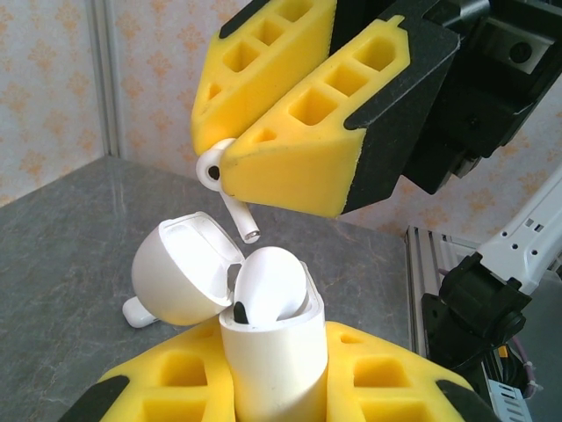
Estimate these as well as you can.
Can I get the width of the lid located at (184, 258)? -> The lid located at (184, 258) is roughly 0.019 m across.
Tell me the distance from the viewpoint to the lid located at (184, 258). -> The estimated depth of the lid located at (184, 258) from the camera is 0.063 m.
